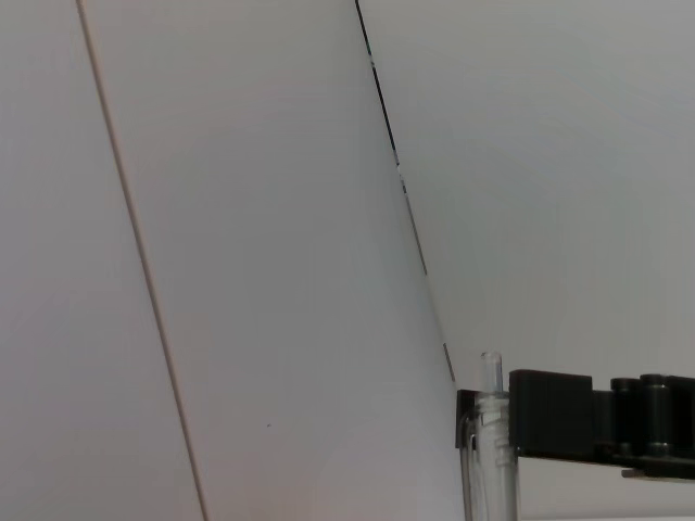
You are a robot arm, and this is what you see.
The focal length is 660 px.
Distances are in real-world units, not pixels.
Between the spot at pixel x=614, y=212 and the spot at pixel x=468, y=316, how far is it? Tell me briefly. 18.8cm or so.
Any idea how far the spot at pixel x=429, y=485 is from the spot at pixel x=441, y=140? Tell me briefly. 36.4cm or so.
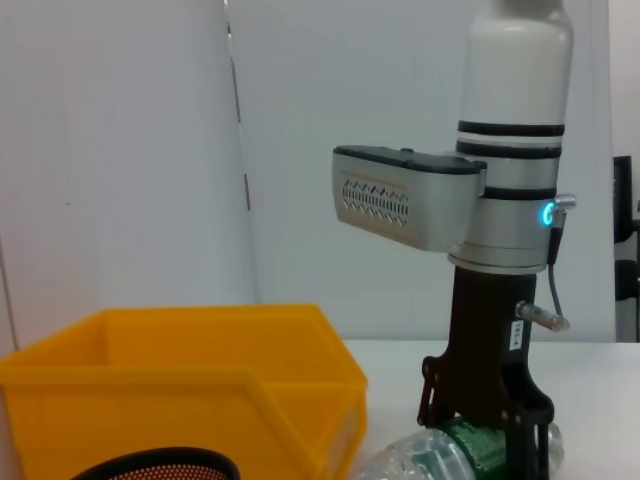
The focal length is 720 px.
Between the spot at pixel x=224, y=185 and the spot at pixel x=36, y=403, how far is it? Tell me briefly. 39.8cm or so.
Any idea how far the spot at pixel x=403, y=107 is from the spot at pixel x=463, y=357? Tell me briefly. 40.1cm or so.
